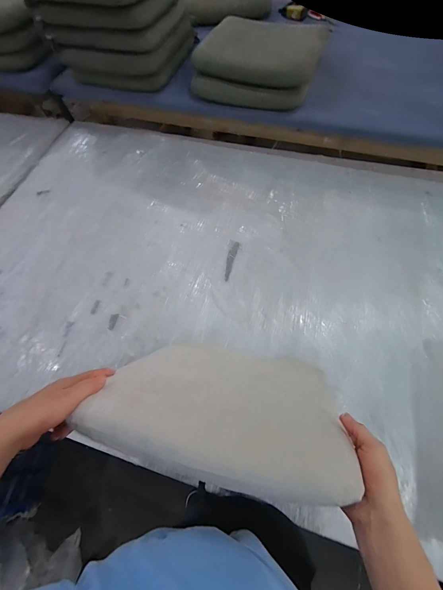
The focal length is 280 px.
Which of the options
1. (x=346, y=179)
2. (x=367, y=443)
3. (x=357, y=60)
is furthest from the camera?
(x=357, y=60)

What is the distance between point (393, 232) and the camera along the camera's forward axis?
938mm

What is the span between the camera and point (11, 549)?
3.054 ft

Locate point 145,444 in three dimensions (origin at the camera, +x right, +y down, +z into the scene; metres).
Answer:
(-0.103, 0.202, 0.382)

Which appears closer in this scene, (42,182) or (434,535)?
(434,535)

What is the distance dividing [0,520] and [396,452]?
134.2cm

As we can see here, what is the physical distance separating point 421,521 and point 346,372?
1.096 feet

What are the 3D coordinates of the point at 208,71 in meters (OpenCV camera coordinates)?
(-0.046, -0.830, 1.048)

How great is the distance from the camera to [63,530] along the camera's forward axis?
114.8 centimetres

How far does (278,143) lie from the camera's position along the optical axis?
3.747 feet

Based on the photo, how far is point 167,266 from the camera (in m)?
0.94

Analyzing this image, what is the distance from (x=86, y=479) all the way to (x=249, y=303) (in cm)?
108.6

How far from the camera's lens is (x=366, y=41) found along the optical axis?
1.19m

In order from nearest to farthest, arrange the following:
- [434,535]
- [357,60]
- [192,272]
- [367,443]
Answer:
[367,443] → [434,535] → [192,272] → [357,60]

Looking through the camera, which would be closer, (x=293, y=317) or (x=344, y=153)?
(x=293, y=317)

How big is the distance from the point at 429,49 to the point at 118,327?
5.300ft

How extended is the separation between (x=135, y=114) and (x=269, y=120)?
0.65 m

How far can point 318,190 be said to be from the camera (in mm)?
1027

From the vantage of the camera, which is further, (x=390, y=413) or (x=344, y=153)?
(x=344, y=153)

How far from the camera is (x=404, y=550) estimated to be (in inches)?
12.23

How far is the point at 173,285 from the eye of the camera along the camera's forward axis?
0.90 m

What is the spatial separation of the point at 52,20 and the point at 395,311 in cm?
155.9

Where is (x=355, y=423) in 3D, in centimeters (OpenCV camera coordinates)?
(20.0, 19.2, 42.2)
